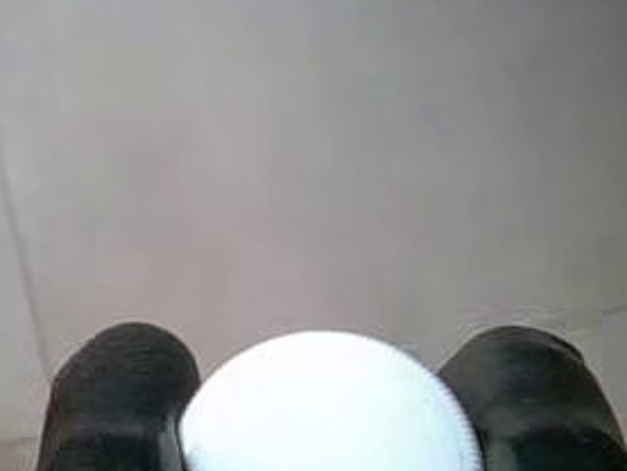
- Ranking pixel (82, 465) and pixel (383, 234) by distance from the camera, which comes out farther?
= pixel (383, 234)
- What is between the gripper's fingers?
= A smooth, rounded white object
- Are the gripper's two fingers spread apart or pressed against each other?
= The fingers are spread apart.
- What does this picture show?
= Two dark, rounded gripper fingers sit on either side of a smooth, rounded white object, above a plain greyish surface with faint lines.
